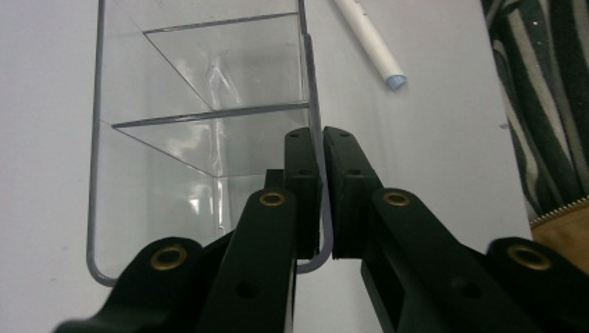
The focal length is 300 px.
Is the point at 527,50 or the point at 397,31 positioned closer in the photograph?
the point at 397,31

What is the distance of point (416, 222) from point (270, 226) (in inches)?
1.26

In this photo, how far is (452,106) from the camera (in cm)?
19.8

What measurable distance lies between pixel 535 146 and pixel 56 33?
37.0cm

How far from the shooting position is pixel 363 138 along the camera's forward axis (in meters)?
0.197

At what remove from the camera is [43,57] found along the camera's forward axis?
0.214 meters

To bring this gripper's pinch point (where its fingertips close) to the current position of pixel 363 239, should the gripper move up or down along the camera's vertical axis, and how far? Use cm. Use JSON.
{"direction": "down", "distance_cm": 2.4}

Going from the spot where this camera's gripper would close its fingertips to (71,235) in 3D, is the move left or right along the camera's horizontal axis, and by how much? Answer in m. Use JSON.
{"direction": "left", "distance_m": 0.150}

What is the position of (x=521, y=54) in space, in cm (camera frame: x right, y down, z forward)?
(17.5, -8.7, 23.1)

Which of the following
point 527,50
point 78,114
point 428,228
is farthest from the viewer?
point 527,50

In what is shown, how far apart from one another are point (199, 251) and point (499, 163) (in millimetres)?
199

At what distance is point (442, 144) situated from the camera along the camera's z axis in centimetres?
19.5

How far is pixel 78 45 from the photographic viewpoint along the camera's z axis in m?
0.215

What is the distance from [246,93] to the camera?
7.69 inches

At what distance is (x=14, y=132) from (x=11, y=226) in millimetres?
64

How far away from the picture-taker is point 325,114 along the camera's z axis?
201 mm

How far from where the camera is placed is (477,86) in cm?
19.9

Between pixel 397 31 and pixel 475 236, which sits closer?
pixel 475 236

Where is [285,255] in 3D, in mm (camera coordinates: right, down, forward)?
(-2, 17, 59)

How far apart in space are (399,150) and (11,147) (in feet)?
0.857

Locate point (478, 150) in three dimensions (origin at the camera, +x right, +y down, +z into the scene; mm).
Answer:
(118, -10, 193)

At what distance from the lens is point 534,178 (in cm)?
23.7

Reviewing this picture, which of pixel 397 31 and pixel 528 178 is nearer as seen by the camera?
pixel 397 31

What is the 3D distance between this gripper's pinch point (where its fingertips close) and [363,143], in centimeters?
9.8

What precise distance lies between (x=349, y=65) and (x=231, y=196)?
117 millimetres

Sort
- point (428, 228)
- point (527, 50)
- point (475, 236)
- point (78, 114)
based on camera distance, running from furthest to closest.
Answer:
point (527, 50) → point (78, 114) → point (475, 236) → point (428, 228)

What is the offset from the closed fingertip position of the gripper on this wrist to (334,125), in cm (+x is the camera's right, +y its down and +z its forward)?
(2.1, -2.2, 9.1)
